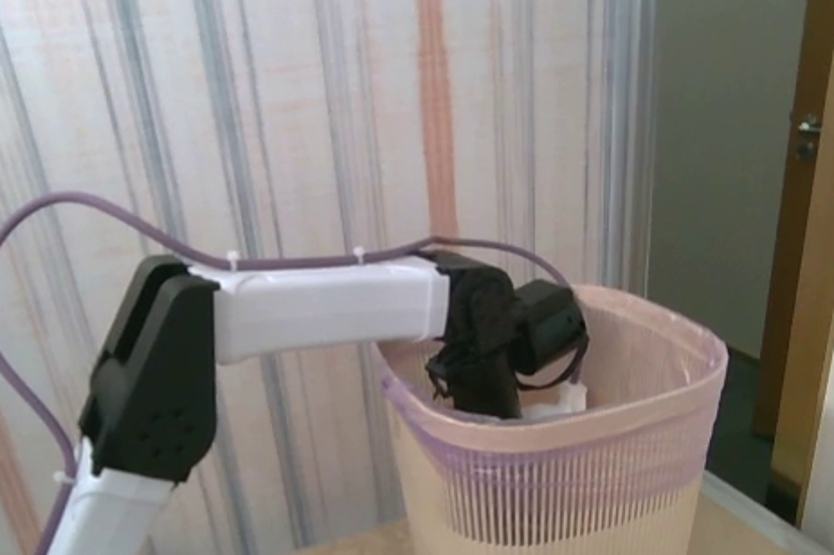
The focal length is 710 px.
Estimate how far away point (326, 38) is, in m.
0.708
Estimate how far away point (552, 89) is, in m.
0.811
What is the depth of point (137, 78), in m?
0.661
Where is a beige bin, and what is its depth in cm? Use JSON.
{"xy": [550, 525], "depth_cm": 49.6}
